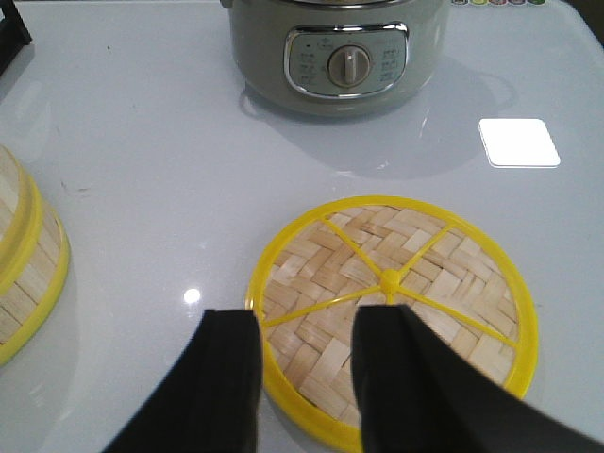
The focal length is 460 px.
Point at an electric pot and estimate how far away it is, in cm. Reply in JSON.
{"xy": [319, 57], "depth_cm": 44.1}
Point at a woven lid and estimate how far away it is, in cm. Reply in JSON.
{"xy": [363, 250], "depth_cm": 37.0}
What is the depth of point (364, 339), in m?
0.096
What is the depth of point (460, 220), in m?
0.406
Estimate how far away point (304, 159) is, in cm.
48.8
